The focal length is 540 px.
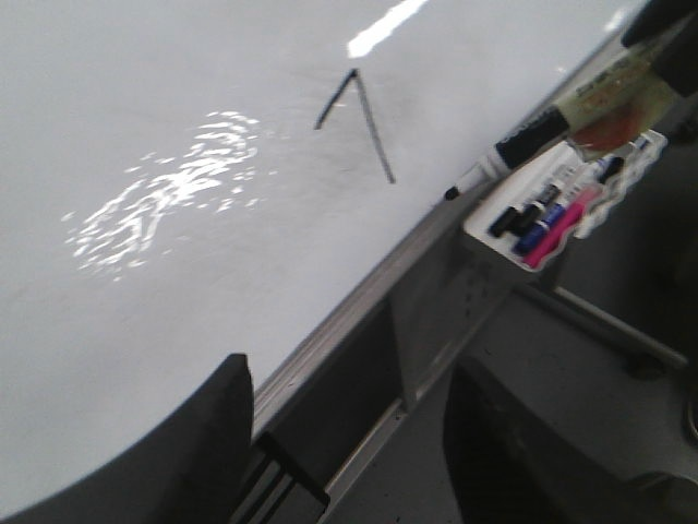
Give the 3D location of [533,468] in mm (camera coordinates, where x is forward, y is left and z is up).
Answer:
(73, -25, -31)

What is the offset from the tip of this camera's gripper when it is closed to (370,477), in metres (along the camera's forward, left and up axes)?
(0.923, -0.040, -0.422)

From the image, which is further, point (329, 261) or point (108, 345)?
point (329, 261)

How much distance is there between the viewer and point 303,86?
12.19 inches

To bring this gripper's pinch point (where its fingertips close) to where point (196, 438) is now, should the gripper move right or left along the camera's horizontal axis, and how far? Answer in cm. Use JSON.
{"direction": "left", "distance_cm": 2.2}

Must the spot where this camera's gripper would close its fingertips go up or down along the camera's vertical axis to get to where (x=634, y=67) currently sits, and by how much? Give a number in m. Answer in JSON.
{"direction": "up", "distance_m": 0.097}

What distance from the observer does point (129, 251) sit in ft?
0.872

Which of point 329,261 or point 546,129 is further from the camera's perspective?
point 329,261

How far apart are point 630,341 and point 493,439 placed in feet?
3.806

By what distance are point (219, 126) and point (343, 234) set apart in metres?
0.095

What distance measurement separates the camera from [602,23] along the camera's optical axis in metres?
0.429

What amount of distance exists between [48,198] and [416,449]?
0.955m

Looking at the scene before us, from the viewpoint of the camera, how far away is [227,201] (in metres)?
0.290

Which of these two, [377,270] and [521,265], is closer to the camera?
[377,270]

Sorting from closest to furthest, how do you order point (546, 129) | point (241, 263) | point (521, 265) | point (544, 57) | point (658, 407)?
point (546, 129)
point (241, 263)
point (544, 57)
point (521, 265)
point (658, 407)

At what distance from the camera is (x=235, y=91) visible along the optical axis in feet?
0.951

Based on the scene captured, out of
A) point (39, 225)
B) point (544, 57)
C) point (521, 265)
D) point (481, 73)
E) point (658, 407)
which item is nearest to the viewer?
point (39, 225)

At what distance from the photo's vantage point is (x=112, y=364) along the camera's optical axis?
262 millimetres

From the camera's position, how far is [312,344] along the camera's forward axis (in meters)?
0.316

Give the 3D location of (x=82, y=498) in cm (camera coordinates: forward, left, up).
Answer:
(6.4, 3.2, -3.0)

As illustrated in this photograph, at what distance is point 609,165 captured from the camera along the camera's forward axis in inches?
21.88

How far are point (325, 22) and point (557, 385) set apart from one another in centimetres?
100.8

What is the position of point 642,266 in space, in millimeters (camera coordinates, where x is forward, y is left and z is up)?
(1218, -658, -60)

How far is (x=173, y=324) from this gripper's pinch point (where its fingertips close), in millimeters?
184

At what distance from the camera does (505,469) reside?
79 mm

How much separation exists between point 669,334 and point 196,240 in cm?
113.6

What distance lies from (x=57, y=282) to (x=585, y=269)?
3.906 feet
